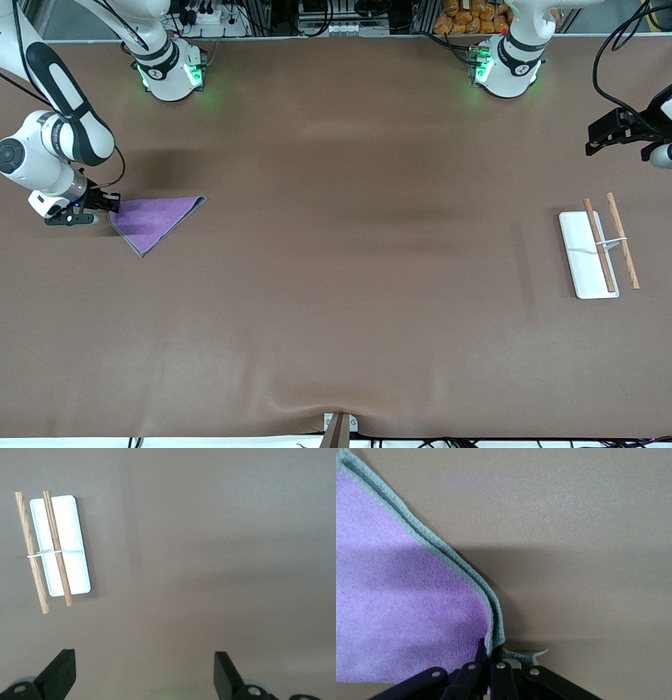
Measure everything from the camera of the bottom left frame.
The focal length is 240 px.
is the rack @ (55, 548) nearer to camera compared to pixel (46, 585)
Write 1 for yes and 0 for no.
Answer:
1
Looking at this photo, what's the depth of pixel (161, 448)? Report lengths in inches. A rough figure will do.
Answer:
About 22 inches
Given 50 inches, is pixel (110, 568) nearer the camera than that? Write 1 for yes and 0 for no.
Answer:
1
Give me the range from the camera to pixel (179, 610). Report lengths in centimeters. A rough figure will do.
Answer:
About 64 centimeters
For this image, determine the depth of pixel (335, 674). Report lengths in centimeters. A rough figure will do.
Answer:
About 72 centimeters
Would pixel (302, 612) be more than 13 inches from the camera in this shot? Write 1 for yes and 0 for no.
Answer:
1
